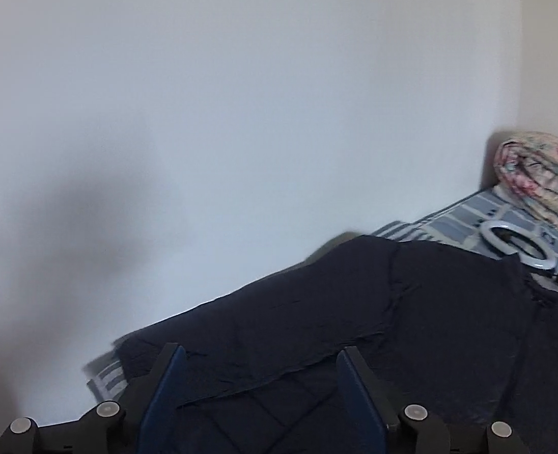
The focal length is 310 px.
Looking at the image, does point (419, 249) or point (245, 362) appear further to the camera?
point (419, 249)

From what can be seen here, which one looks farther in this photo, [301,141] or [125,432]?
[301,141]

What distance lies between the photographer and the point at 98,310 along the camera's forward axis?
0.321 m

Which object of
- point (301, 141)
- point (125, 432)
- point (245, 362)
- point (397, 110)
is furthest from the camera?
point (397, 110)

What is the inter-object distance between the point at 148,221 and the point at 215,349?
18.3 centimetres

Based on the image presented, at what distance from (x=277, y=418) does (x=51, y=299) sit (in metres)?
0.288

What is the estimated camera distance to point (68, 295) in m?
0.290

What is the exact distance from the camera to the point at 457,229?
0.804 m

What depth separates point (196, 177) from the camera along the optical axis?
1.134 ft

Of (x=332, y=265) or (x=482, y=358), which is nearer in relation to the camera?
(x=482, y=358)

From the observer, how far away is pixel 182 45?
27.2cm

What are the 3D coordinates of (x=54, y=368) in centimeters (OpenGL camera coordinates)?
(-28.9, -17.4, -29.9)

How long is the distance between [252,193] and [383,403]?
0.348 m

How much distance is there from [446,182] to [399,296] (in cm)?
45.5

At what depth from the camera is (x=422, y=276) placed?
0.527m

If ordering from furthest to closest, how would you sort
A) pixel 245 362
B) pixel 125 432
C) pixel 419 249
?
pixel 419 249 > pixel 245 362 > pixel 125 432

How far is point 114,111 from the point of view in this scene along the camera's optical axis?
0.848ft

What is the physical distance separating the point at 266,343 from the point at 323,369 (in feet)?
0.268

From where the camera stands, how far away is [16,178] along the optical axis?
0.707 ft

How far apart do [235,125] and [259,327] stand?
0.859 feet

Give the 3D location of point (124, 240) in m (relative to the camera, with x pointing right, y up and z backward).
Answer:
(-0.168, -0.011, -0.316)

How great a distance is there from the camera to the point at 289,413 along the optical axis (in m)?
0.307

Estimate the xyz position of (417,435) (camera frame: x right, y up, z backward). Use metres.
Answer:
(0.036, -0.049, -0.060)
